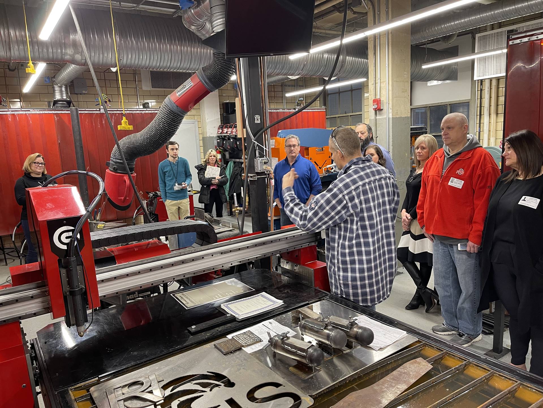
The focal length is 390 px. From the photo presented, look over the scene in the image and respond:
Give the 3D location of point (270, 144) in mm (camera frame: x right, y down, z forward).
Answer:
(-6, -378, 2439)

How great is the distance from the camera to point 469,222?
2502 mm

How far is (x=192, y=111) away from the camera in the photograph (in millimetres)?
10805

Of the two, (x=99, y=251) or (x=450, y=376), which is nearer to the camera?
(x=450, y=376)

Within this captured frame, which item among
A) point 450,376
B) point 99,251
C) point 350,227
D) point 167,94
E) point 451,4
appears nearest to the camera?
point 450,376

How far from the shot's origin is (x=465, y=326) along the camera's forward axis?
2709 mm

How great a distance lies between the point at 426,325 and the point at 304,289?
5.95 ft

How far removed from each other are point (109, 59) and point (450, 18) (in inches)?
206

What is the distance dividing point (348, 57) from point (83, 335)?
22.6 ft

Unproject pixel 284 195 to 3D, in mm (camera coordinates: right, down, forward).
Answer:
(62, -43, 1856)

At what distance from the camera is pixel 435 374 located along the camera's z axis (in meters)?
1.16

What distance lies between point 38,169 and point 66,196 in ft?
13.3

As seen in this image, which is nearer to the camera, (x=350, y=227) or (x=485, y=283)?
(x=350, y=227)

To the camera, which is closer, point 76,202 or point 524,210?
point 76,202

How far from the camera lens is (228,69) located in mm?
2148

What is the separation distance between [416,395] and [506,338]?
2308mm

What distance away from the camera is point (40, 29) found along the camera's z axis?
13.9 ft

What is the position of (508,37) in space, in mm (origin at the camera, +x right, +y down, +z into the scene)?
(1597, -1122, 2609)

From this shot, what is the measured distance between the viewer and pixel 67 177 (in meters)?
6.42

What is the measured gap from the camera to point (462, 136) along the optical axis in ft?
8.29

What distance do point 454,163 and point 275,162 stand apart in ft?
3.85

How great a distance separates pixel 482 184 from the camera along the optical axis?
2.45m

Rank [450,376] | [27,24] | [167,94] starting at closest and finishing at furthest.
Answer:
1. [450,376]
2. [27,24]
3. [167,94]
